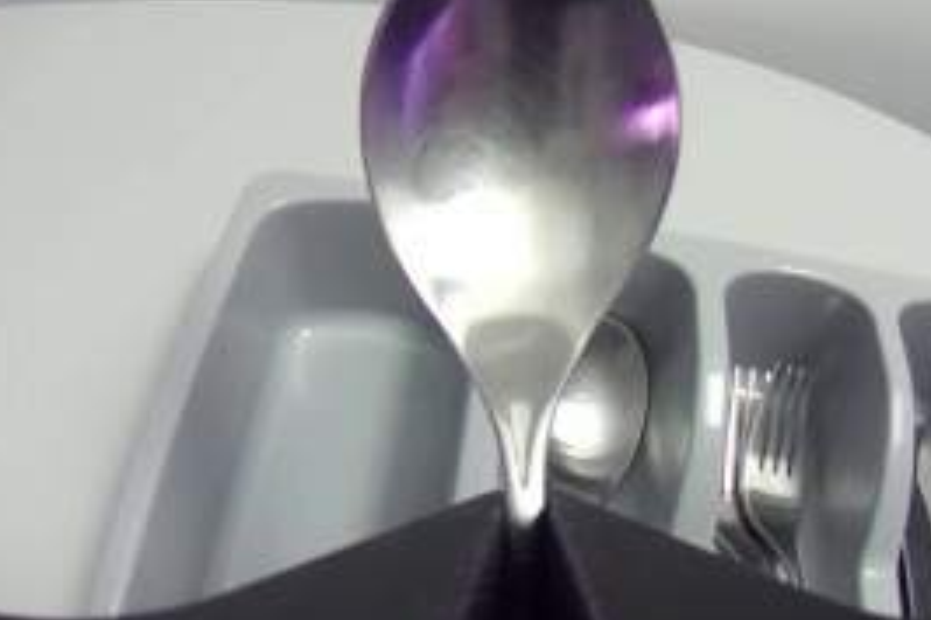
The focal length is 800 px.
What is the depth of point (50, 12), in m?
0.408
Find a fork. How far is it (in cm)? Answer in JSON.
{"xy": [771, 464], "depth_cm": 26.0}
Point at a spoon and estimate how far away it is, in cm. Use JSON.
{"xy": [516, 110], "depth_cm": 10.5}
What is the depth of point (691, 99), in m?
0.425
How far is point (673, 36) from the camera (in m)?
0.496
